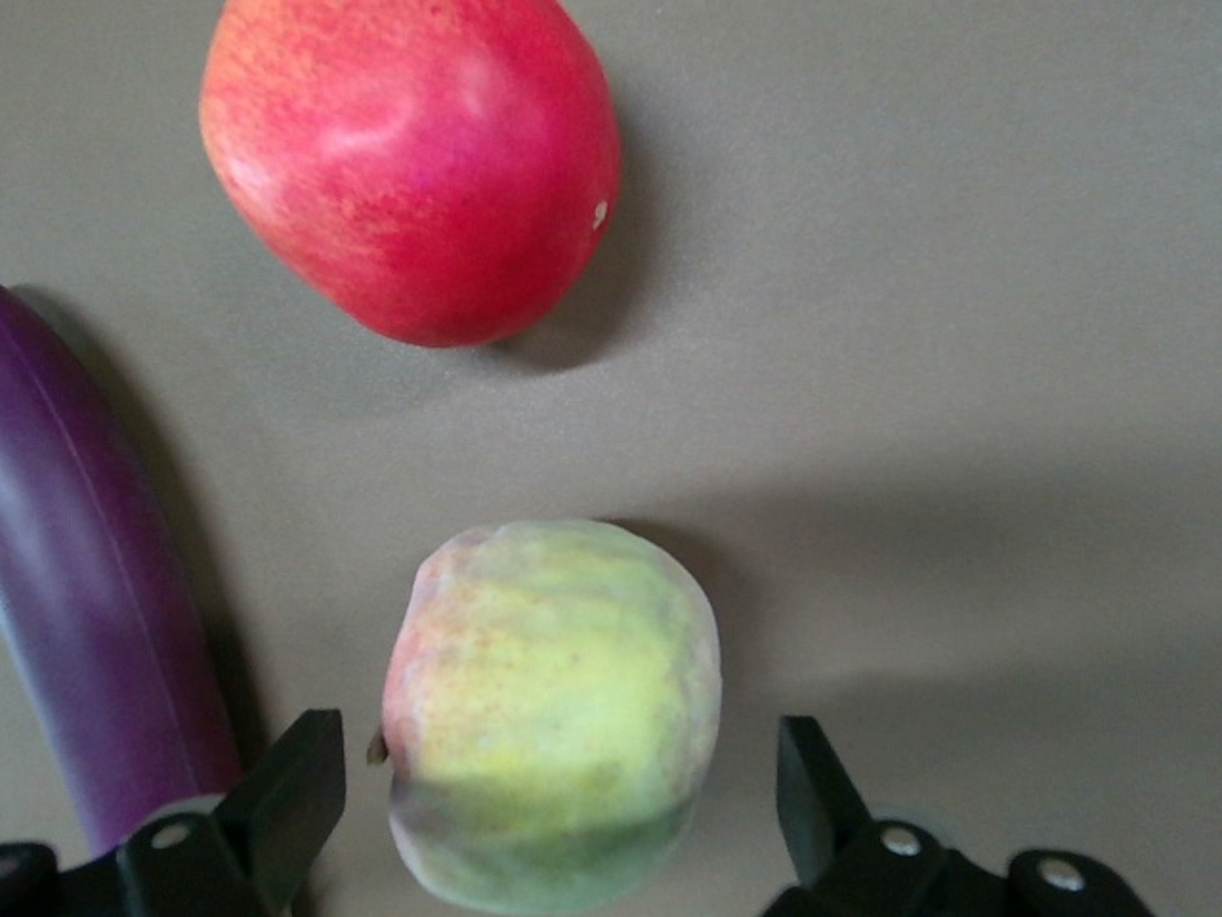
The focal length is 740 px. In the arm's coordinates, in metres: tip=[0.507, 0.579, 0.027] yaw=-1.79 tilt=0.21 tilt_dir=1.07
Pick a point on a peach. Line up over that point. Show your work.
Peach: pixel (550, 709)
Going straight down, the gripper lands at: (567, 730)
Gap right in the image ≈ 0.007 m (measured in the arm's xy plane; from this camera angle, the point appears left of the landing spot)
Gap up in the image ≈ 0.019 m
Image right, in the arm's axes = (cos(yaw), sin(yaw)) = (cos(-1.79), sin(-1.79)) = (-0.217, -0.976)
Image up, in the arm's axes = (-sin(yaw), cos(yaw)) = (0.976, -0.217)
Move = gap right × image right + gap up × image up = 0.007 × (-0.217, -0.976) + 0.019 × (0.976, -0.217) = (0.017, -0.011) m
New position = tip + move = (0.507, 0.579) + (0.017, -0.011) = (0.524, 0.568) m
Length of the move = √(0.017² + (-0.011)²) = 0.02025 m
Lined up already (within 0.02 m)? 0.02025 ≥ 0.02, so no
